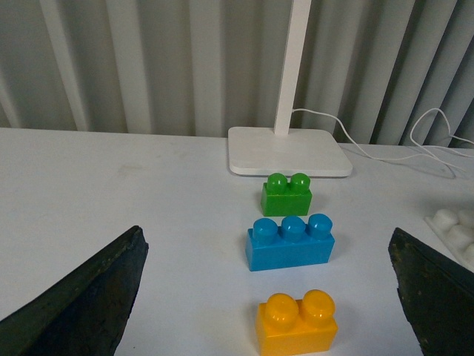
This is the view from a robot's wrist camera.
**Distance, please: fingertips to the block at pixel (295, 244). Measure in centimetres.**
23.2 cm

